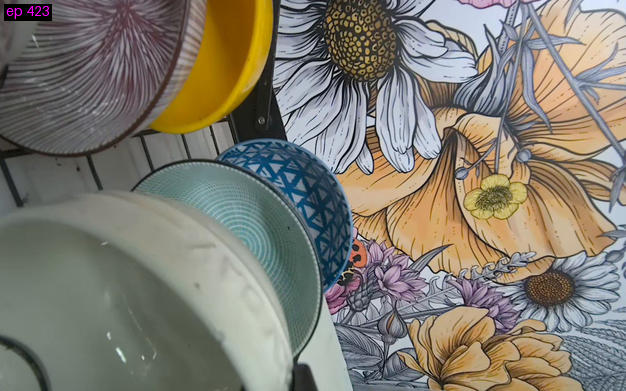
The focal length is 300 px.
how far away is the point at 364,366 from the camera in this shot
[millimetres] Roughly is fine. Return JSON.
{"estimate_mm": 573}
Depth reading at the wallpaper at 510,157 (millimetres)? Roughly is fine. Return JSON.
{"estimate_mm": 393}
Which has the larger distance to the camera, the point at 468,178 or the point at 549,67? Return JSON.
{"estimate": "point at 468,178"}
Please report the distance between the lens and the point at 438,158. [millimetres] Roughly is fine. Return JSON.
{"estimate_mm": 411}
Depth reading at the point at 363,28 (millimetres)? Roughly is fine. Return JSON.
{"estimate_mm": 377}
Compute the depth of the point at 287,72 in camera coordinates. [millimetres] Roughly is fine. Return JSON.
{"estimate_mm": 414}
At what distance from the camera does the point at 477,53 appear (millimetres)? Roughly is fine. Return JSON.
{"estimate_mm": 364}
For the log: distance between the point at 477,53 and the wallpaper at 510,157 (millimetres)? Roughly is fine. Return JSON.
{"estimate_mm": 121}
